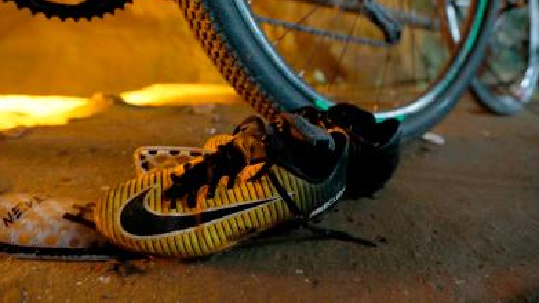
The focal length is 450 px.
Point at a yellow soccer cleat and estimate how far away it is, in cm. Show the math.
Location: (229, 192)
Opposite edges: (102, 233), (348, 150)
Span in pixels = √((348 - 102)² + (233 - 150)²) = 260 px
Real span ≈ 22.5 cm
Distance = focal length · real span / span in pixels = 450 · 22.5 / 260 = 38.9 cm
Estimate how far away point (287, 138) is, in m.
0.41
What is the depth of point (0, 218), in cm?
38.3
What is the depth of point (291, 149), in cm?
40.6
